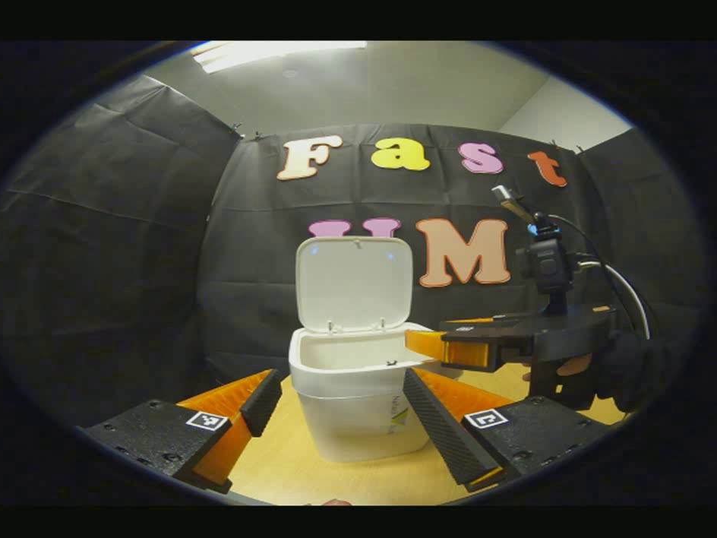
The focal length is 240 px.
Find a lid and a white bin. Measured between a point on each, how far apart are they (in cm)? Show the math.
Lid: at (355, 270), depth ≈ 39.0 cm
White bin: at (352, 358), depth ≈ 38.9 cm
Offset across the image ≈ 17.0 cm
Depth offset = 39.0 − 38.9 = 0.1 cm
Straight-line distance = √(offset across the image² + depth offset²) = √(17.0² + 0.1²) = 17.0 cm
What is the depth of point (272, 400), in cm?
12.3
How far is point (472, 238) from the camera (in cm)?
74.9
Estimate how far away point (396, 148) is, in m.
0.868
